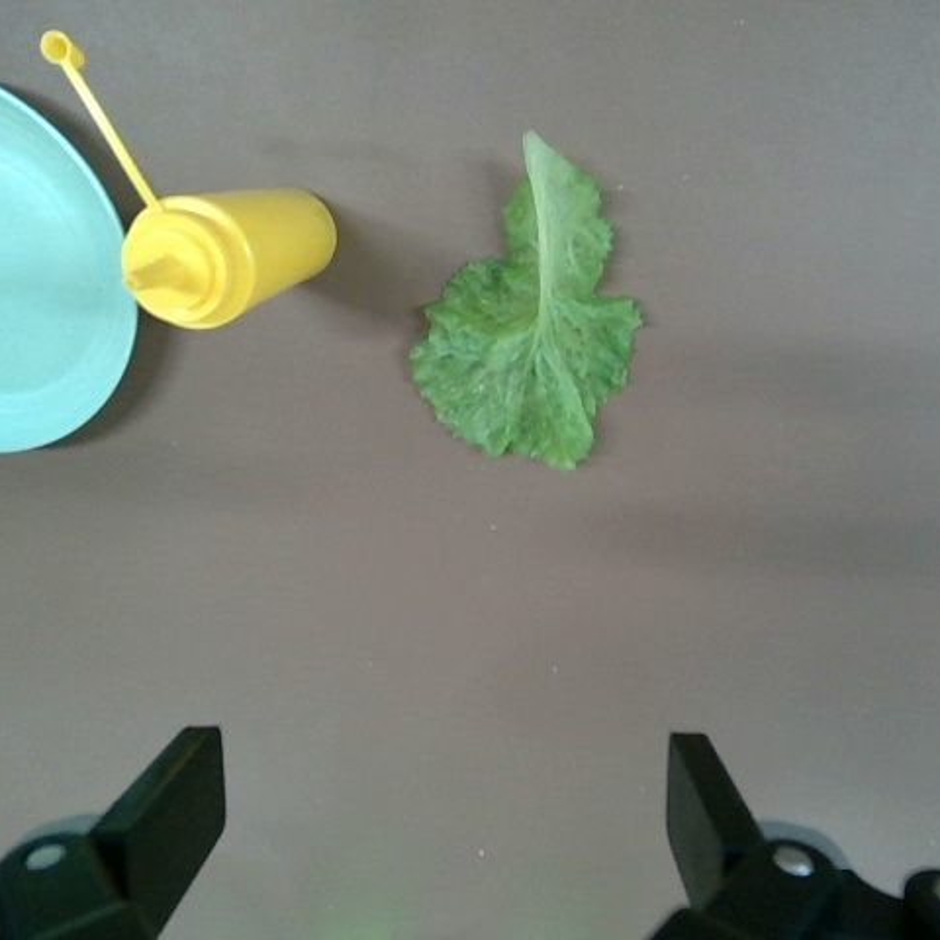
[request] Relative to the gripper's fingertips, what are the x, y and z of the yellow squeeze bottle? Camera axes x forward, y right, z up; units meters.
[reply] (0.098, -0.091, 0.135)
[request] Please report the offset of the green lettuce leaf from the fingertips as a signed x, y, z triple in meters along the camera axes x forward, y right, z up.
[reply] (0.243, 0.019, 0.119)
